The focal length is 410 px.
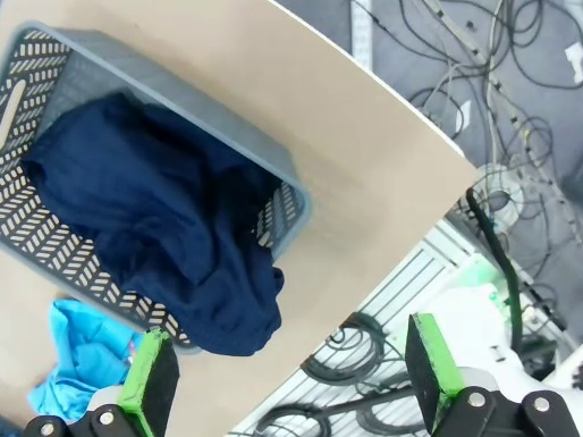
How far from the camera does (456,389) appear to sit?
0.319 ft

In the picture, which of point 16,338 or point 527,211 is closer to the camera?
point 16,338

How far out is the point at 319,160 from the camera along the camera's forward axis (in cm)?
45.1

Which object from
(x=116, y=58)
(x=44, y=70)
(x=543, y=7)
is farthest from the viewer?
(x=543, y=7)

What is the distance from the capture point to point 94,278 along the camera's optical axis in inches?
15.74

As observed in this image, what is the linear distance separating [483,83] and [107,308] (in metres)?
1.319

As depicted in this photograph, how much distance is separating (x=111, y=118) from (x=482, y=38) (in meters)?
1.253

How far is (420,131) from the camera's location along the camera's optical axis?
44.0 cm

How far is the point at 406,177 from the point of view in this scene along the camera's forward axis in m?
0.464

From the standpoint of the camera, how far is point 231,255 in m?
0.352

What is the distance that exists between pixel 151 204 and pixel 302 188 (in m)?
0.149

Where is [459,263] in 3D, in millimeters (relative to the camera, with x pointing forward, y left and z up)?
(685, -297, -78)

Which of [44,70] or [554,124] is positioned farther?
[554,124]

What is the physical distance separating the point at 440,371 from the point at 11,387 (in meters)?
0.820

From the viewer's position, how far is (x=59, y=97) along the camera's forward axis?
15.86 inches

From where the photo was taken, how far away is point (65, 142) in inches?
14.79

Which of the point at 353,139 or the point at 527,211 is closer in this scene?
the point at 353,139

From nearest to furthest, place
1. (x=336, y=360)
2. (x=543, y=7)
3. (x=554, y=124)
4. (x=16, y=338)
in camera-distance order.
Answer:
(x=16, y=338)
(x=336, y=360)
(x=543, y=7)
(x=554, y=124)

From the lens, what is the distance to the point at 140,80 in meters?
0.297

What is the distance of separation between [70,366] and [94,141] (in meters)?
0.360

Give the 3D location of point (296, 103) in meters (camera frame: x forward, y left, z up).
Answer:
(0.424, -0.005, 0.121)

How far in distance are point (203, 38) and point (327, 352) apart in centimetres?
60.0

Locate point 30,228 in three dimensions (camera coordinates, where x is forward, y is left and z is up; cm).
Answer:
(38.8, 28.5, -0.7)
